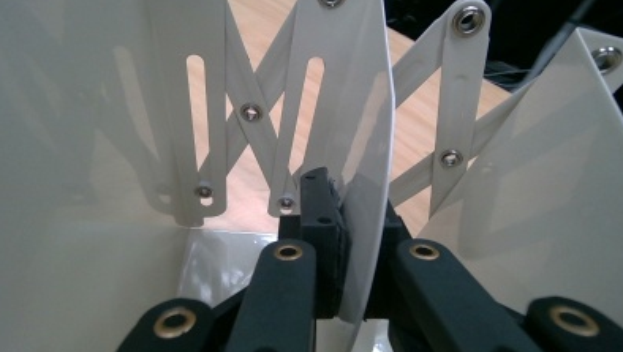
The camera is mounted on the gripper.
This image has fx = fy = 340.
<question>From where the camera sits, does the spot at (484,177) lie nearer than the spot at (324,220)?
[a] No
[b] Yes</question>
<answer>a</answer>
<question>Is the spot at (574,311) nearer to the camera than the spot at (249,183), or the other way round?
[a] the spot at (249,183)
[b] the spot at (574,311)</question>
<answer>b</answer>
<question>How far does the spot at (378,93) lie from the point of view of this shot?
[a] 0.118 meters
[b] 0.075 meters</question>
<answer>b</answer>
